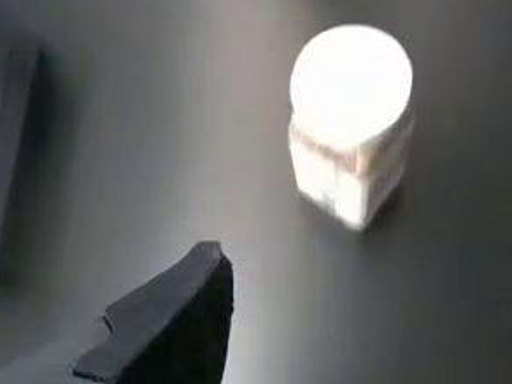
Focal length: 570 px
**Does the white cap at (353, 71) come in wider than 100 mm? (Y/N)**
N

**With the wrist camera held in place, toward which side should the white cap at (353, 71) be moved to centre it horizontally in the image?**
left

